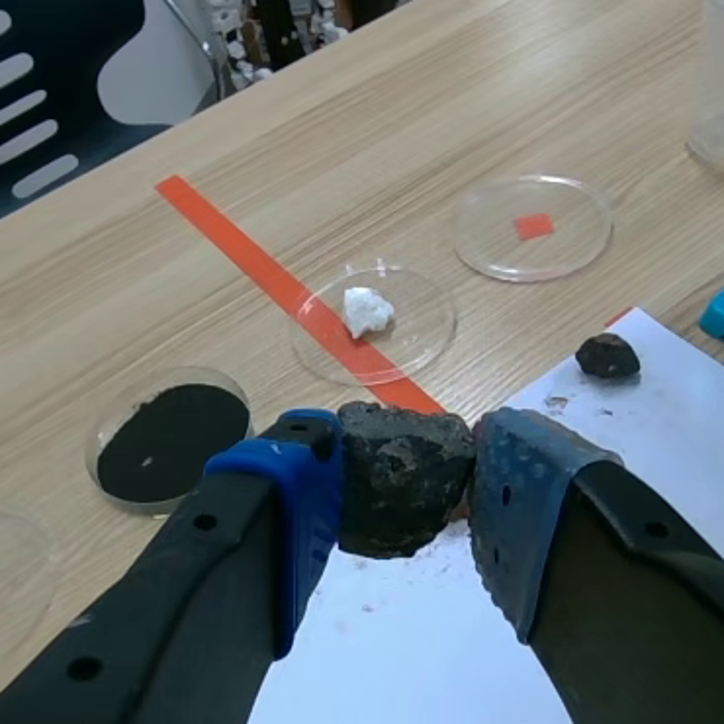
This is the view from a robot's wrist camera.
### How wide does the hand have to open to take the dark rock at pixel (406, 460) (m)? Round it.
0.02 meters.

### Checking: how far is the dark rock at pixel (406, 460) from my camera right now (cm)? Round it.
14 centimeters.

